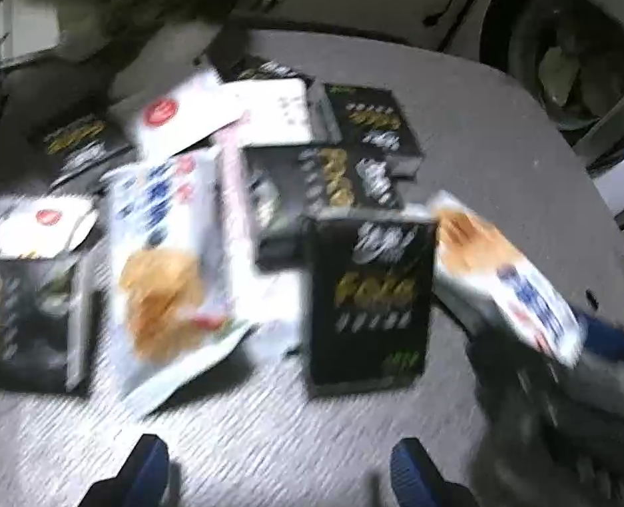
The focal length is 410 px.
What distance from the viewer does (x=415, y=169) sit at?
0.698ft

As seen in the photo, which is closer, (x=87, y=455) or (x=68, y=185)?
(x=87, y=455)

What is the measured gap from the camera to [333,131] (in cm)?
20.0

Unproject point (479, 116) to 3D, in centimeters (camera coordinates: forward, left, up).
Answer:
(29.2, -13.1, 11.1)

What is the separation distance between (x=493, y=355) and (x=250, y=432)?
0.099 metres

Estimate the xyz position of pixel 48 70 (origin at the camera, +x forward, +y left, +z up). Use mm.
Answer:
(212, 165, 131)

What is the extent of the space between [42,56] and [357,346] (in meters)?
0.275

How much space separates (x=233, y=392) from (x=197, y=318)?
0.138 ft

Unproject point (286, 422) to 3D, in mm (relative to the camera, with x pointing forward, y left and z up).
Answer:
(147, 9, -64)

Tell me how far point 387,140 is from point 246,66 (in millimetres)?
89

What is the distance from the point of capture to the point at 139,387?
0.122 m

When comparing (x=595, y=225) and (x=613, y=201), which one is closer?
(x=595, y=225)

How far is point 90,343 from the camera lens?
14.2 cm

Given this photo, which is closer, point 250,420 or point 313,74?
point 250,420

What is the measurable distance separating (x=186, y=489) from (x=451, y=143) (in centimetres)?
25.2

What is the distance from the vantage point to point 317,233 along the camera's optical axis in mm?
129

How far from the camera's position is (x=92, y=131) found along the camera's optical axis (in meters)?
0.167

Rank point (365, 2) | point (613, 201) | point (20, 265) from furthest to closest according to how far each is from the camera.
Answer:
point (365, 2)
point (613, 201)
point (20, 265)

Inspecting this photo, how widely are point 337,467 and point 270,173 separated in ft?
0.380

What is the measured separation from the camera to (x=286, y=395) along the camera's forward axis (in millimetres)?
152

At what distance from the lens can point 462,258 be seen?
173 mm

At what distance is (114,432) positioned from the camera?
12.9 centimetres

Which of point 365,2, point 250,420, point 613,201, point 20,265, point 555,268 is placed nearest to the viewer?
point 20,265
